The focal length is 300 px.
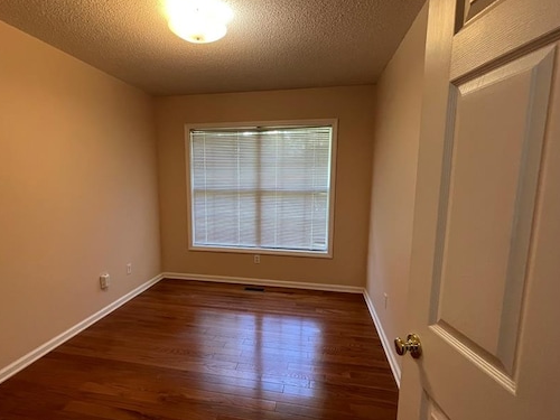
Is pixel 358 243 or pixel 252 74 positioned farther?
pixel 358 243

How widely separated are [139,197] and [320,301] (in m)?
2.38

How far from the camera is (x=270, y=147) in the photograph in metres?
3.61

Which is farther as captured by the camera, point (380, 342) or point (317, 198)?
point (317, 198)

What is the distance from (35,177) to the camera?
2056 mm

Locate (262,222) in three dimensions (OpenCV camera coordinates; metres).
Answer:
(-0.24, 0.17, 3.74)

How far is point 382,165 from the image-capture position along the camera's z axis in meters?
2.86

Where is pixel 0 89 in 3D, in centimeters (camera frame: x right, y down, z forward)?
(-179, -77, 183)

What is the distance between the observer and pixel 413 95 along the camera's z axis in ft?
6.34

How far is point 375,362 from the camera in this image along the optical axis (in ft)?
7.30

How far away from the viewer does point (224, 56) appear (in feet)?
8.11

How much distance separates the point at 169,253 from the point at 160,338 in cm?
161

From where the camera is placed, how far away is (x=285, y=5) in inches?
69.8

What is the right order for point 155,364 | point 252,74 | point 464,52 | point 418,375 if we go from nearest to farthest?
point 464,52
point 418,375
point 155,364
point 252,74

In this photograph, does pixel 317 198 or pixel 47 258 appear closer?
pixel 47 258

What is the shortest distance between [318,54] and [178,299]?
2.78m

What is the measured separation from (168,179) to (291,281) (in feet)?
6.66

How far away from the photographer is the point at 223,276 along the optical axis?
3814 mm

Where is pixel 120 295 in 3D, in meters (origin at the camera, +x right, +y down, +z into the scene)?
(-1.71, 0.91, 3.04)

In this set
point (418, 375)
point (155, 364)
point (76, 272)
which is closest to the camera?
point (418, 375)

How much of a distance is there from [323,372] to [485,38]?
81.3 inches

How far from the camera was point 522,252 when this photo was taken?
55 cm

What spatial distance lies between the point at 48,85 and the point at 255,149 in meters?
2.06
